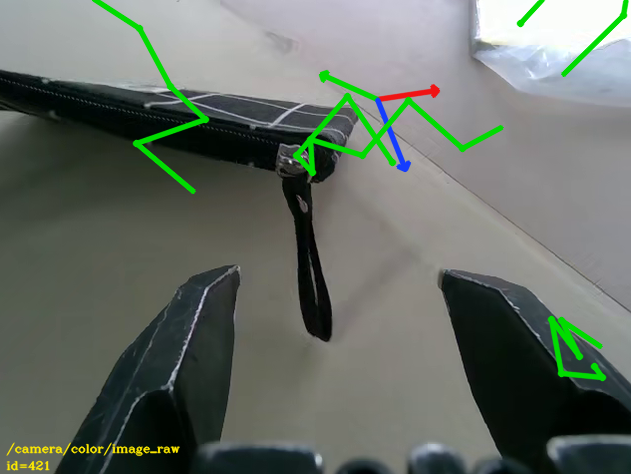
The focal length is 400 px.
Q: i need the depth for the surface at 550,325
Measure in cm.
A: The surface at 550,325 sits about 6.6 cm away.
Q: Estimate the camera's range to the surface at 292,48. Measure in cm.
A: Close to 27.7 cm.
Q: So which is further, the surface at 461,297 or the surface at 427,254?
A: I think the surface at 427,254.
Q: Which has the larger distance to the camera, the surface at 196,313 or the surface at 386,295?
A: The surface at 386,295, I'd say.
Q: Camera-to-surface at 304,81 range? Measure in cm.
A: The depth is 25.5 cm.
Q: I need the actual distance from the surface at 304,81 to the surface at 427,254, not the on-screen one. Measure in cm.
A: My estimate is 15.0 cm.
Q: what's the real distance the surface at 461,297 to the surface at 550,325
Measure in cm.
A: ~2.4 cm
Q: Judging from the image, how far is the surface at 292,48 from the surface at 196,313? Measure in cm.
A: roughly 25.5 cm
